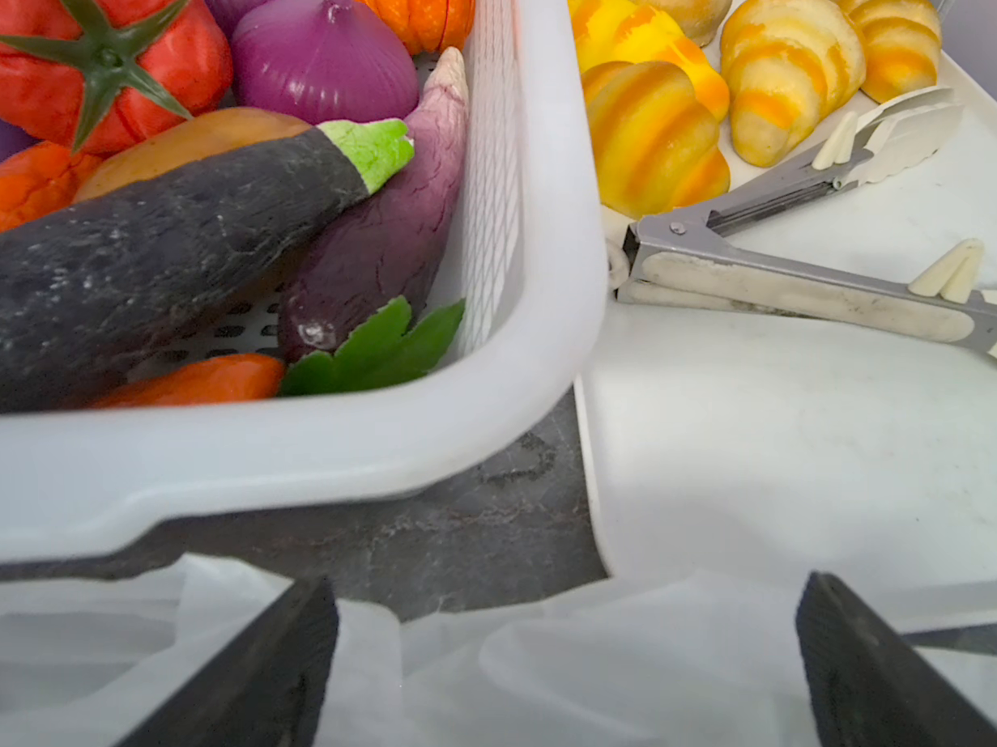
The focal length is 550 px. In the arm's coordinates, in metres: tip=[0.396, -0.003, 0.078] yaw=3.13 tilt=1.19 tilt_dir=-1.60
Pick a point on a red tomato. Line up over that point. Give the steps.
Red tomato: pixel (73, 21)
Going straight down, the gripper lands at: (546, 671)
Offset right in the picture ≈ -0.150 m
Offset up in the picture ≈ 0.148 m
Picture right, in the arm's axes = (cos(yaw), sin(yaw)) = (cos(3.13), sin(3.13)) = (-1.000, 0.012)
Picture up, in the arm's axes = (-sin(yaw), cos(yaw)) = (-0.012, -1.000)
Move = offset right * picture right + offset up * picture up = -0.150 * (-1.000, 0.012) + 0.148 * (-0.012, -1.000) = (0.148, -0.150) m
Goal = tip + move = (0.396, -0.003) + (0.148, -0.150) = (0.544, -0.153) m
Distance to move = sqrt(0.148^2 + (-0.150)^2) = 0.211 m
Lined up to begin with (within 0.02 m)? 0.211 >= 0.02, so no
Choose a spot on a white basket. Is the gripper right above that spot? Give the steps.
White basket: pixel (200, 482)
Going straight down, the gripper lands at: (546, 671)
Offset right in the picture ≈ -0.047 m
Offset up in the picture ≈ 0.005 m
Picture right, in the arm's axes = (cos(yaw), sin(yaw)) = (cos(3.13), sin(3.13)) = (-1.000, 0.012)
Picture up, in the arm's axes = (-sin(yaw), cos(yaw)) = (-0.012, -1.000)
Move = offset right * picture right + offset up * picture up = -0.047 * (-1.000, 0.012) + 0.005 * (-0.012, -1.000) = (0.047, -0.006) m
Goal = tip + move = (0.396, -0.003) + (0.047, -0.006) = (0.443, -0.009) m
Distance to move = sqrt(0.047^2 + (-0.006)^2) = 0.047 m
Lined up (within 0.02 m)? 0.047 >= 0.02, so no
